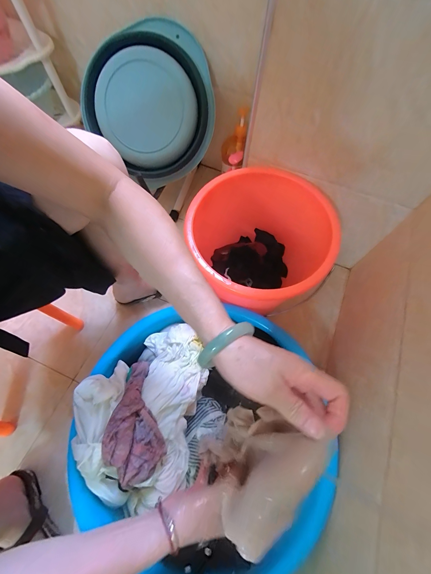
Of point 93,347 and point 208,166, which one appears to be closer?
point 93,347

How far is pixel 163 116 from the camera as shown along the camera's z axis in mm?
692

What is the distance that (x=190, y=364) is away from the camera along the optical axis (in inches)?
20.06

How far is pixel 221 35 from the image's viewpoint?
2.076 feet

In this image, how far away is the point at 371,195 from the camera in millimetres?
565

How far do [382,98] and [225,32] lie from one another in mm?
470

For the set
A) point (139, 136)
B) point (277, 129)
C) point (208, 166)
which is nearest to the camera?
point (277, 129)

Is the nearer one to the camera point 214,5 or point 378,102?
point 378,102

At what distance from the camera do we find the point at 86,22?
0.705 metres

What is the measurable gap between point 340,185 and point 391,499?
0.581 metres

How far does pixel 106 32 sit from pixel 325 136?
708 millimetres

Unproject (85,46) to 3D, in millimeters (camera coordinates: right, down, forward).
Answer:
(-405, -752, 771)

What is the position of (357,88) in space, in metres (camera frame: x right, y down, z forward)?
(0.227, -0.318, 0.395)

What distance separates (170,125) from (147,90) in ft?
0.328

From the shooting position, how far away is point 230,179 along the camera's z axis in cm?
63.0

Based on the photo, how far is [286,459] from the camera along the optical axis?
22.3 centimetres

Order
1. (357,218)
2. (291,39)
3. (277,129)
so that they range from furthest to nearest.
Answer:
(357,218) > (277,129) > (291,39)

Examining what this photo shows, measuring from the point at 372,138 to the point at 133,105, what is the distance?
607mm

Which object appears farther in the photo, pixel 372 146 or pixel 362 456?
pixel 372 146

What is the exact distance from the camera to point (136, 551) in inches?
10.35

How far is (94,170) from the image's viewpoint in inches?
9.94

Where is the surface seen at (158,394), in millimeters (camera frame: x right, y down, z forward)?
(-105, 199, 456)

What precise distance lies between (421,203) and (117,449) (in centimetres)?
76.2
